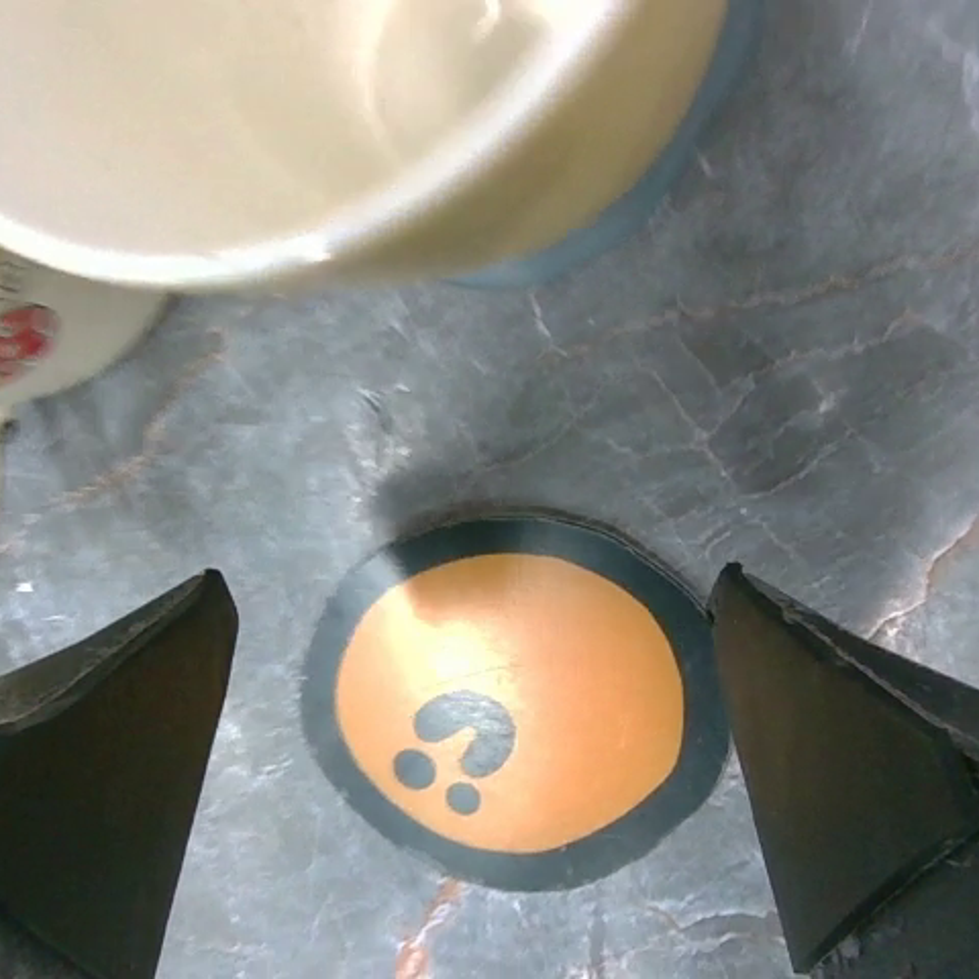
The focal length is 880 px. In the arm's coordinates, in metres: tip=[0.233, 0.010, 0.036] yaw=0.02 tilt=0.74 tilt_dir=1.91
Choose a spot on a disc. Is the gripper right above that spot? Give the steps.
Disc: at (512, 700)
Spot straight below the gripper: (511, 551)
Gap right in the picture ~ 0.000 m
Gap up in the picture ~ -0.032 m
Picture right, in the arm's axes = (cos(yaw), sin(yaw)) = (cos(0.02), sin(0.02)) = (1.000, 0.020)
Picture up, in the arm's axes = (-sin(yaw), cos(yaw)) = (-0.020, 1.000)
Move = gap right * picture right + gap up * picture up = 0.000 * (1.000, 0.020) + (-0.032) * (-0.020, 1.000) = (0.001, -0.032) m
Goal = tip + move = (0.233, 0.010) + (0.001, -0.032) = (0.234, -0.022) m
Length of the move = sqrt(0.001**2 + (-0.032)**2) = 0.032 m
Lined up (within 0.02 m)? 0.032 >= 0.02, so no
